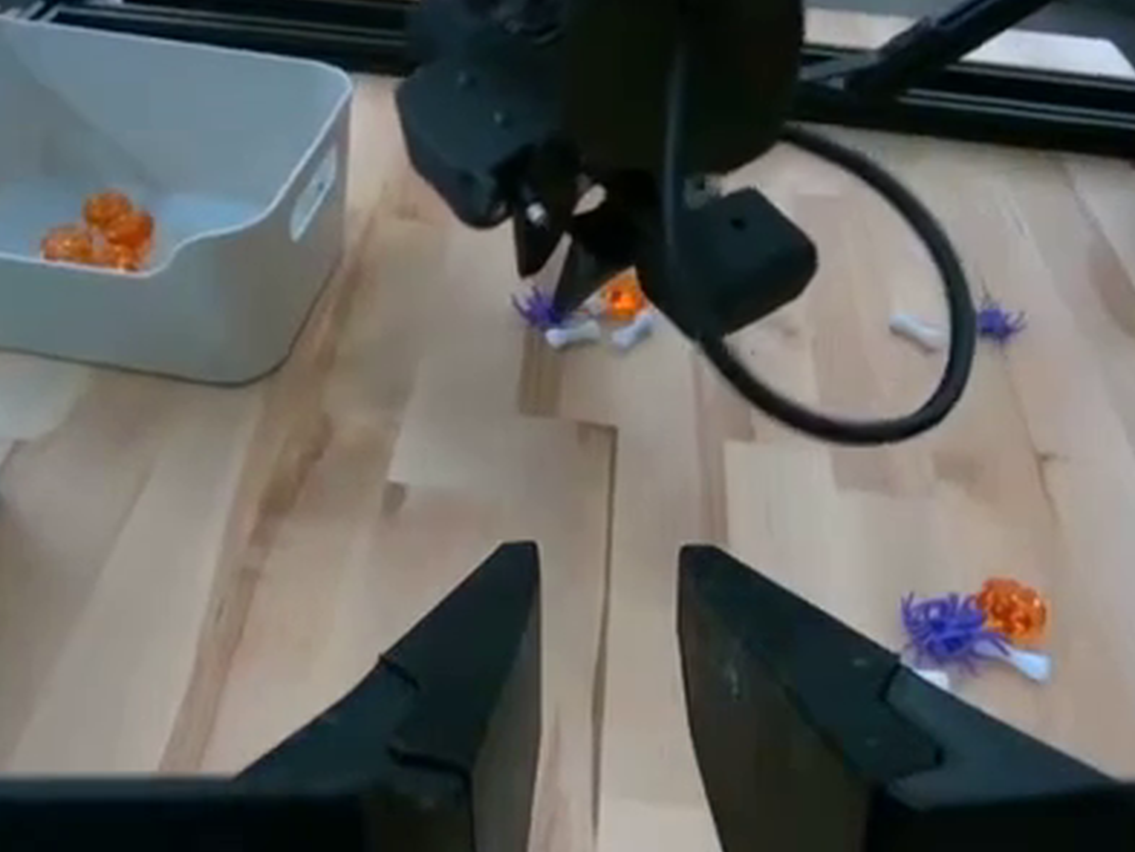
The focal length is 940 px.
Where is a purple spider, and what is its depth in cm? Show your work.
Position in the image: (954, 639)
Edges: (908, 633), (1000, 633)
Size in the image = 1000 - 908 = 92 px
Physical size ~ 3.2 cm
Distance = focal length * physical size / size in the image = 940 * 3.2 / 92 = 32.7 cm
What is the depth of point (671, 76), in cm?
23.0
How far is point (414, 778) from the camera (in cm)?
5.6
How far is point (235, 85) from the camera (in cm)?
42.7
